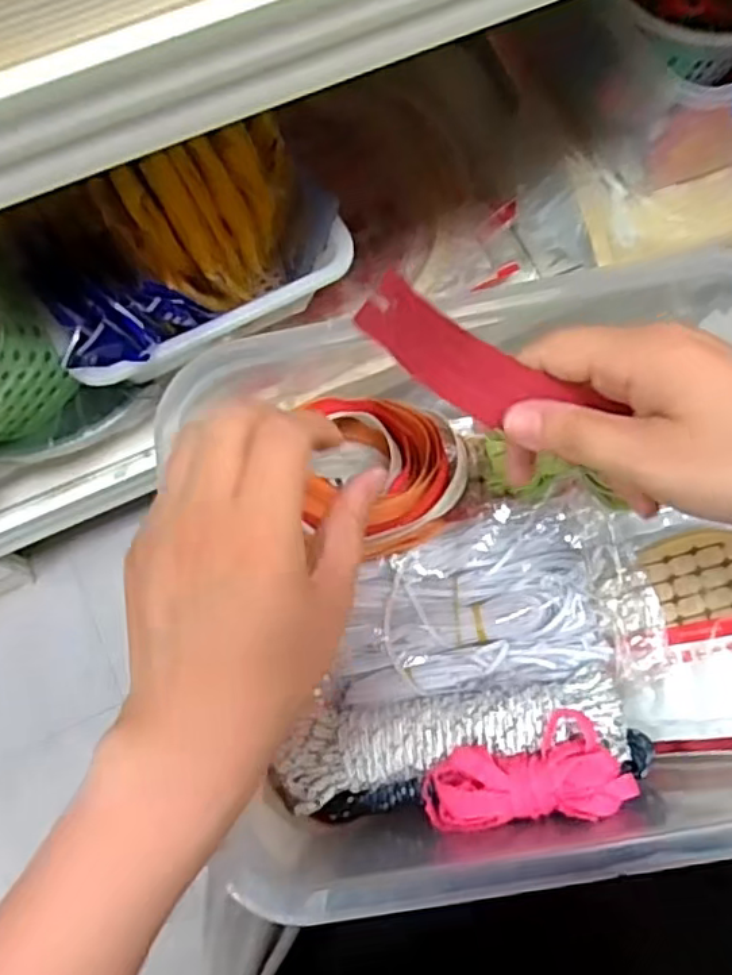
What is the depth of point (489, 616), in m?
0.37
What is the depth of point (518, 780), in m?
0.33
